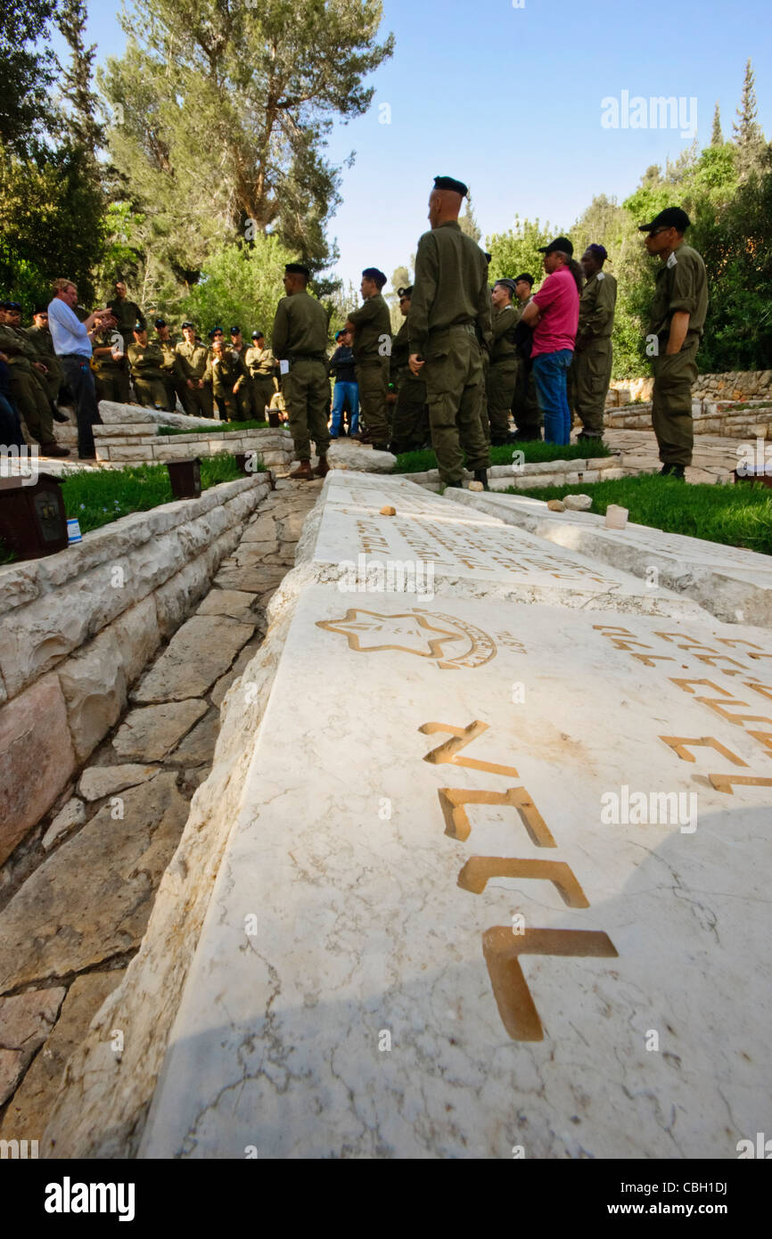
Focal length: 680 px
Is the camera closer to the soldier in olive green uniform near (453,334) than to the spot at pixel (604,1046)? Reply YES or NO.
Answer: NO
Depth estimate for the military trousers near (456,402), please. No need to be exact. Tell me briefly.
Answer: About 406 cm.
What is the distance between the spot at pixel (456,963) and the soldier in olive green uniform near (453,334), measured point to point? No need to be exact. Answer in a sentence.
Answer: My estimate is 366 cm.
